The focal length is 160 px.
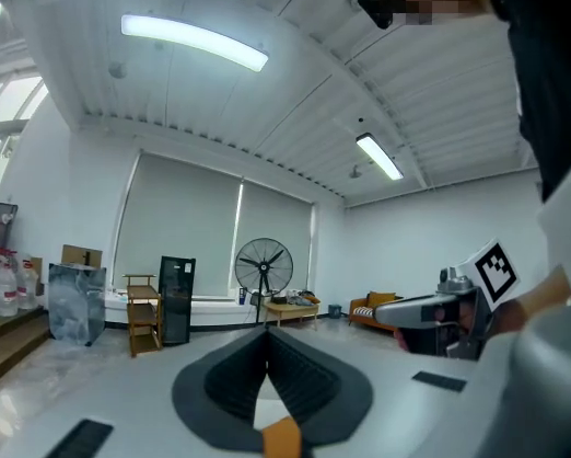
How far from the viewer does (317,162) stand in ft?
9.50

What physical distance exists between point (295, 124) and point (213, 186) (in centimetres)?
157.0

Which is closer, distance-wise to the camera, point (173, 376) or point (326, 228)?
point (173, 376)

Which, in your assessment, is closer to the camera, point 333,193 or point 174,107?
point 174,107

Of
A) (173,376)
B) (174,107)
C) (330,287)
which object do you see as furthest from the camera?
(330,287)

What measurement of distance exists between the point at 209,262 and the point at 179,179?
4.580 ft

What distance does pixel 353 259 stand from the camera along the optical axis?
3907mm

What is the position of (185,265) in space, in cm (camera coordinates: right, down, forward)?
(-110.8, 39.5, 160.1)

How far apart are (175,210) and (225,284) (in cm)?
139.8

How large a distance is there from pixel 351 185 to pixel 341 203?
690 millimetres

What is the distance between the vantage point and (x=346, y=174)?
10.360 ft

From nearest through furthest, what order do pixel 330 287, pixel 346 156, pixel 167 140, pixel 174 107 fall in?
1. pixel 174 107
2. pixel 167 140
3. pixel 346 156
4. pixel 330 287

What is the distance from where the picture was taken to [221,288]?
94.31 inches

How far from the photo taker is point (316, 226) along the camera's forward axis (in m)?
3.68

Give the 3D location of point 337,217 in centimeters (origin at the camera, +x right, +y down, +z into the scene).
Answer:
(129.5, -29.5, 411.4)

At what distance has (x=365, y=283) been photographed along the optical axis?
3536mm

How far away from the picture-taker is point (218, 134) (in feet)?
7.31

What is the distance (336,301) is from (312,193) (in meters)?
2.58

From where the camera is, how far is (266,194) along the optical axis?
3158 mm

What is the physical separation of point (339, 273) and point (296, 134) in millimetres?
3145

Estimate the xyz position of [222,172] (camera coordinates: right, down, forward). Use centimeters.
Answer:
(-105.7, -99.2, 266.9)

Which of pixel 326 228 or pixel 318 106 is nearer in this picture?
pixel 318 106

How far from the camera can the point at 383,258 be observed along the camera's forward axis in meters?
3.40
